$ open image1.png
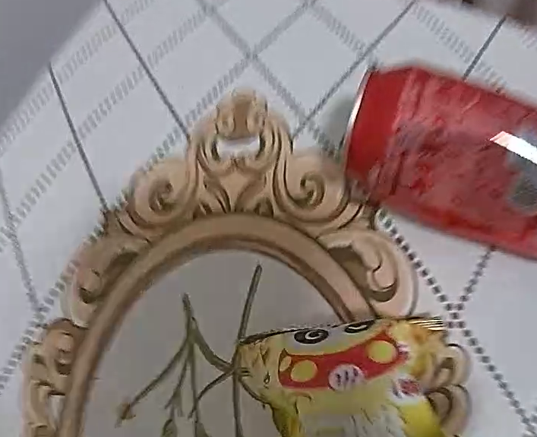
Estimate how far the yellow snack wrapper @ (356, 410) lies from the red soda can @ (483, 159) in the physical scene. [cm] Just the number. 10.1
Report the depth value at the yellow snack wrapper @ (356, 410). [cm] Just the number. 12.7
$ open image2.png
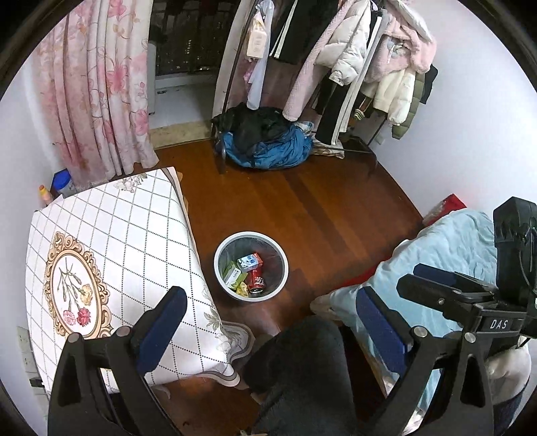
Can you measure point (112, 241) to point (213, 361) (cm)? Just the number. 36.6
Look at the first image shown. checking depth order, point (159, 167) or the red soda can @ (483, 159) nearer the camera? red soda can @ (483, 159)
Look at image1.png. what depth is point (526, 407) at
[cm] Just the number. 16.4
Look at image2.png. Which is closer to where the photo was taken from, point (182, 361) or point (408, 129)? point (182, 361)
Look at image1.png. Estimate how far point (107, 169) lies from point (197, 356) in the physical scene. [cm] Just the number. 11.5
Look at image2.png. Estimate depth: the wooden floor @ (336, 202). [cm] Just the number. 132.1
